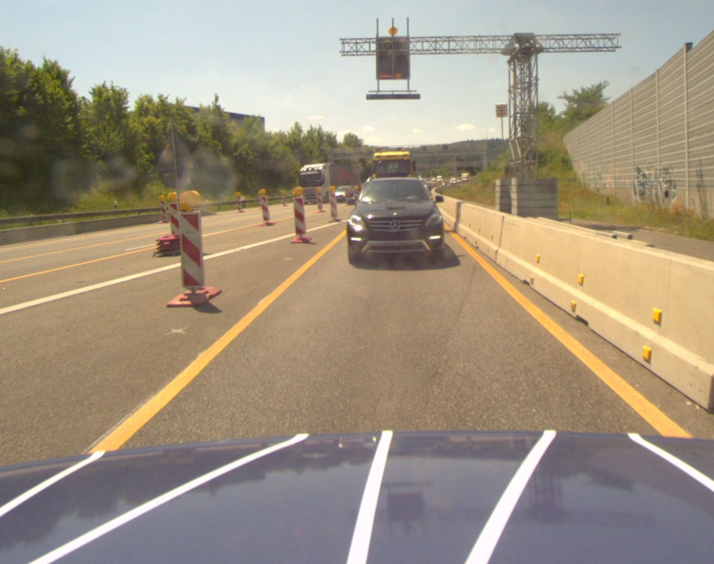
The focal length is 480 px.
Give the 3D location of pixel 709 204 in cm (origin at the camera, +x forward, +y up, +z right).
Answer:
(1363, 229, 1068)

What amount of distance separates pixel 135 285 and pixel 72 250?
28.0ft

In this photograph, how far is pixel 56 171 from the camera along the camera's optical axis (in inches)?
1408

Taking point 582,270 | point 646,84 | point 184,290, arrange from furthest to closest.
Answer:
1. point 646,84
2. point 184,290
3. point 582,270

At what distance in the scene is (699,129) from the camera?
550 inches

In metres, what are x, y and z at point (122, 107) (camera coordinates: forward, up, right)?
(42.60, 15.82, -21.00)

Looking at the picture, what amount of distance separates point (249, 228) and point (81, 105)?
2766 centimetres

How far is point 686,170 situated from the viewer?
1555 centimetres

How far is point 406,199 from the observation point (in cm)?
1131

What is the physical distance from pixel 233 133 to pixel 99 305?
5625cm

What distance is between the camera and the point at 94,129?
39.7 metres

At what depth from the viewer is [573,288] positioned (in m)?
5.38

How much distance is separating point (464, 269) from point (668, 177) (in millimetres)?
13968

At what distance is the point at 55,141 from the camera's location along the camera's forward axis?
34.9 metres

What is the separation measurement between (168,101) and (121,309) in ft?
163

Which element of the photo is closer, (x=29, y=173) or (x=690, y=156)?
(x=690, y=156)

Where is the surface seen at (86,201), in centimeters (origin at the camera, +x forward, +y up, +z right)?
(3501, 593, -1904)

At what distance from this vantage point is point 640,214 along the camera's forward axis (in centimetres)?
1656

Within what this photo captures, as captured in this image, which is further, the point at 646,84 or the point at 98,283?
the point at 646,84

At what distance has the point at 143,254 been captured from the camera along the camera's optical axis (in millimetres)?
14116

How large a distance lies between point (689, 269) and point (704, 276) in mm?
572

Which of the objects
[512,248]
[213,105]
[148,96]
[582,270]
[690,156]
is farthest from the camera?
[213,105]
